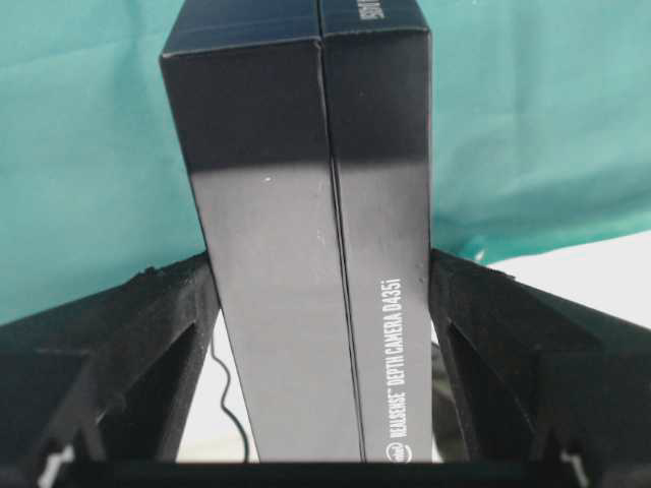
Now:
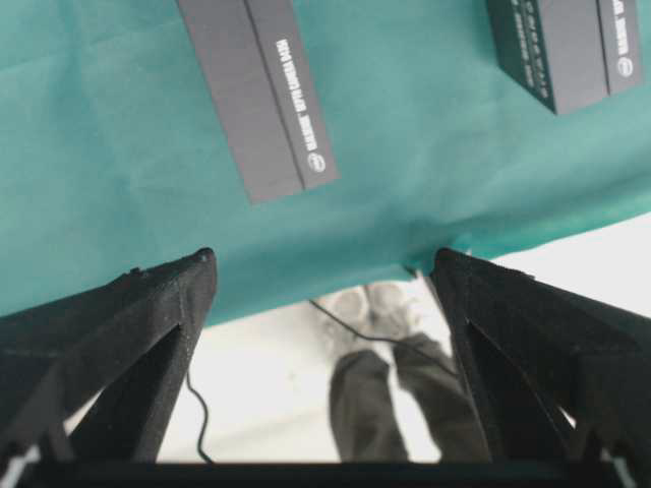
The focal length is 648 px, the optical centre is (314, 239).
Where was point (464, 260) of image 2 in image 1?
on the gripper
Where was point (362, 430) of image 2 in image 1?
hidden
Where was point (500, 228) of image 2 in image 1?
[514, 232]
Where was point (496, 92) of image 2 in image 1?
[519, 104]
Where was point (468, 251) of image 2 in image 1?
[479, 252]
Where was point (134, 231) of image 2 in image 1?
[174, 210]
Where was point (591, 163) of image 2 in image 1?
[603, 177]
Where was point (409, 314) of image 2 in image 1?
hidden
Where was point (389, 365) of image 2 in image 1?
hidden
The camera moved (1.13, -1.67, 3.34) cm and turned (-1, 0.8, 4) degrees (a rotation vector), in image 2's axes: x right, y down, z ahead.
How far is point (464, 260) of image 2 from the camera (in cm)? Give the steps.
Same point in image 1: it moves with the camera, so can't triangulate
Estimated depth ≈ 14.6 cm
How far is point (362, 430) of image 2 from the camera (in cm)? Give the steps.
Same point in image 1: hidden, so can't triangulate
Estimated depth ≈ 120.2 cm
